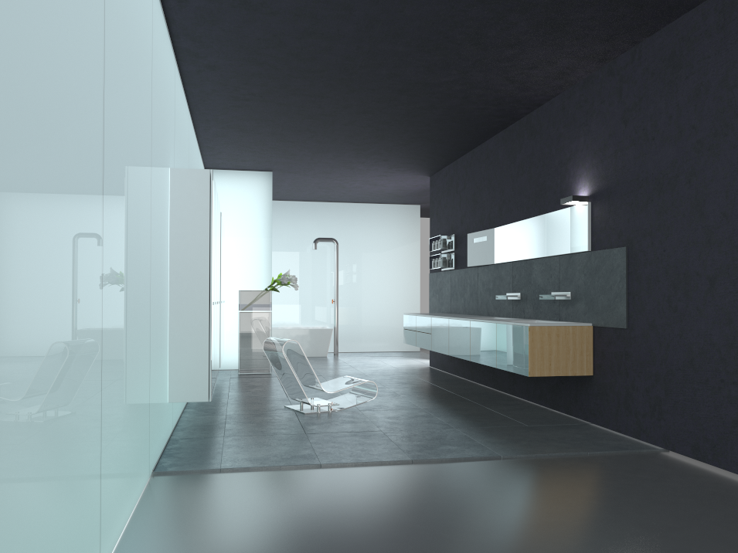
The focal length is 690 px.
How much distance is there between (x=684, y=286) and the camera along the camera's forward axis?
582cm

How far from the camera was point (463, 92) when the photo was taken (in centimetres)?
812

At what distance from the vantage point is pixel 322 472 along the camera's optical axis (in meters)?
5.34

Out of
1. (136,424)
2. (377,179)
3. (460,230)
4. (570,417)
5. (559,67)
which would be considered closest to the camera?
(136,424)

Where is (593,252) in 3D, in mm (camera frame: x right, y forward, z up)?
(2397, 7307, 260)

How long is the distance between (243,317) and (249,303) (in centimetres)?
27

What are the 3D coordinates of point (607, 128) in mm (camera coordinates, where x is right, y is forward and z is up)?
(2468, 7105, 1533)

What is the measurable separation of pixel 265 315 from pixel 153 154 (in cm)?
715

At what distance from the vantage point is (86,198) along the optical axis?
2978 mm

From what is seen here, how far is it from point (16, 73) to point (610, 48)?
5.97m

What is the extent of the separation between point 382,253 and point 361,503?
1309 centimetres

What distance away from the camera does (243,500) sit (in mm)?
4576

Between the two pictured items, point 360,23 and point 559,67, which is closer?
point 360,23

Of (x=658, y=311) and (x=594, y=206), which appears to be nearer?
(x=658, y=311)

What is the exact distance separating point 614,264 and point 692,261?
3.89 ft

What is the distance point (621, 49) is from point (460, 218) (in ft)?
17.5

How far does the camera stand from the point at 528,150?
29.7ft

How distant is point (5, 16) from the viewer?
6.40 feet

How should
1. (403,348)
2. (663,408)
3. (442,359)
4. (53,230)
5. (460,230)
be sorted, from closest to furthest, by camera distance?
(53,230)
(663,408)
(460,230)
(442,359)
(403,348)

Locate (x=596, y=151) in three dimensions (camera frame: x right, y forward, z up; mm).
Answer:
(2430, 7301, 1329)

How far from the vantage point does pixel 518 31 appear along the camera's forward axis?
628cm

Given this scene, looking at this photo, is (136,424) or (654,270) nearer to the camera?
(136,424)

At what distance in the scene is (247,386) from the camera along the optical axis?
34.4 ft
